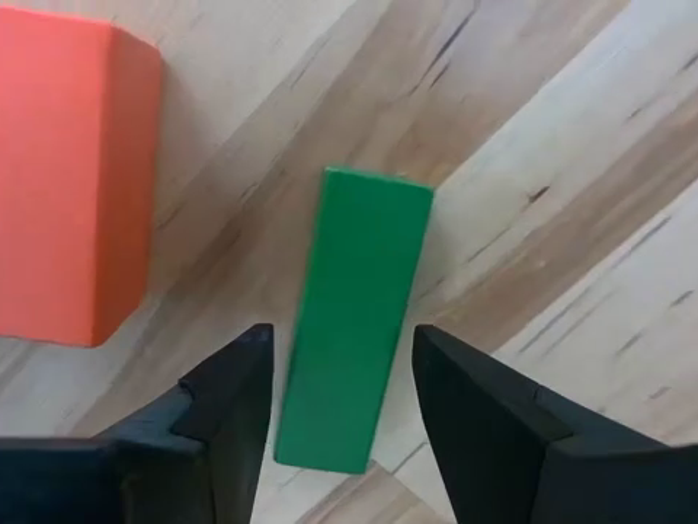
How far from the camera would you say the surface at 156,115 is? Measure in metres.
0.098m
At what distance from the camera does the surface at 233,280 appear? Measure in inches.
4.3in
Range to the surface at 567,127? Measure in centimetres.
10.9cm
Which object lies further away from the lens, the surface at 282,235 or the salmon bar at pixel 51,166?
the surface at 282,235
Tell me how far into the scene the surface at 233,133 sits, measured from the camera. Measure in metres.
0.101m
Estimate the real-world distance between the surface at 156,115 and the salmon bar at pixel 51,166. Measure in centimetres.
2.9cm
